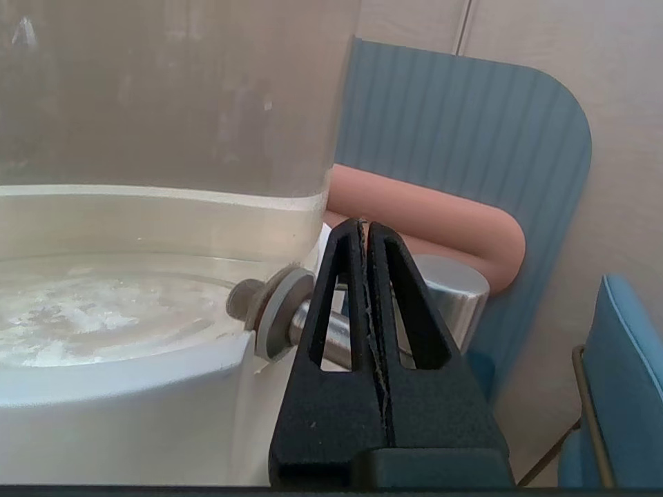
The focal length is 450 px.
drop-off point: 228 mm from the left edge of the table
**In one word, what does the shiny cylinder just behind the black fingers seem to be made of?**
Metal

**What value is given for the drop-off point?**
The drop-off point is given as 228 mm.

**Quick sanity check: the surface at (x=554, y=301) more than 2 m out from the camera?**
nope

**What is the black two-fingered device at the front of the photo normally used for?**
It is used to grasp and hold objects.

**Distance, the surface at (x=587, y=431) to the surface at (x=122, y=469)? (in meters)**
about 0.856 m

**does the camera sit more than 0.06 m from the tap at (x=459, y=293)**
yep

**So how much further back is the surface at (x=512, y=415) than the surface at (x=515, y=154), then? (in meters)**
about 0.230 m

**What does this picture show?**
A black gripper is closed in front of a clear container with a metal fitting through its wall, with a blue ribbed panel and pink padded rolls behind it.

